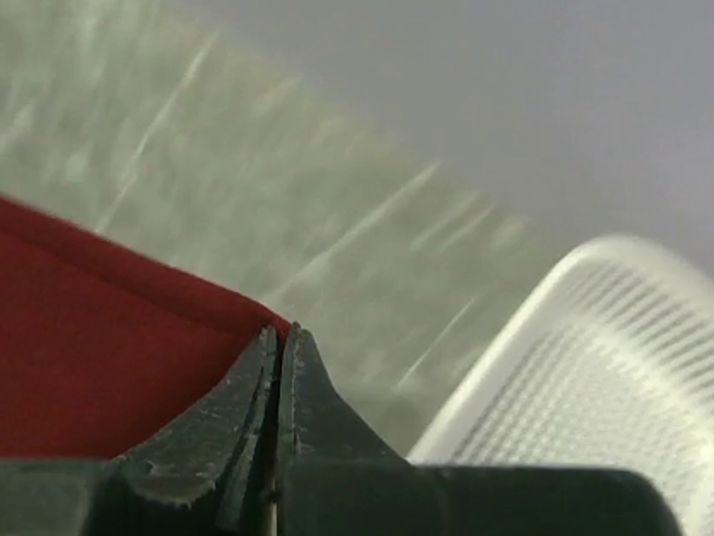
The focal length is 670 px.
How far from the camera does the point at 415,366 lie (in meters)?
0.54

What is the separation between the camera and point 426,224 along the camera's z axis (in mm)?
599

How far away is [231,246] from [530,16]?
281 mm

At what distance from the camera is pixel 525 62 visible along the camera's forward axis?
0.50 meters

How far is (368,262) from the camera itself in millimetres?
569

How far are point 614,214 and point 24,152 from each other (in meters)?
0.49

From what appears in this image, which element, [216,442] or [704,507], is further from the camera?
[704,507]

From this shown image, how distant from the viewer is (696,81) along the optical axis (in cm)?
45.4

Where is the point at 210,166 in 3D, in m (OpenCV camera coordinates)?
(-0.125, -0.087, 0.568)

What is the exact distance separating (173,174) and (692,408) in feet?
1.56

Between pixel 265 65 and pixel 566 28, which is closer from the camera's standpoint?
pixel 566 28

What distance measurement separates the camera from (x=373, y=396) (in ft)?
1.71

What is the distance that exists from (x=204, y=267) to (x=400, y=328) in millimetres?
166

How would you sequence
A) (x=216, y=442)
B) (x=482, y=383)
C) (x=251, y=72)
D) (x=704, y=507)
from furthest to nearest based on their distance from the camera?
(x=251, y=72)
(x=704, y=507)
(x=482, y=383)
(x=216, y=442)

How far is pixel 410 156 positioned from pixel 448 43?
0.13 m

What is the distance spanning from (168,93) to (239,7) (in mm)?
102

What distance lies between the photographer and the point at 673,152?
50.3 cm

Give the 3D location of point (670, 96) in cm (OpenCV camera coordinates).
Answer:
(21.3, -11.7, 47.1)

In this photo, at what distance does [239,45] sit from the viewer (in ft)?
2.07

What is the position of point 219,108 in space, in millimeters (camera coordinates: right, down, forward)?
(-124, -143, 594)

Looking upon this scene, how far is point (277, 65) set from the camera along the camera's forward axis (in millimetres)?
630

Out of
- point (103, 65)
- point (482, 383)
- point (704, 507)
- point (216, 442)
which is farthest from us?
point (103, 65)

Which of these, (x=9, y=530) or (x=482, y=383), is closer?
(x=9, y=530)
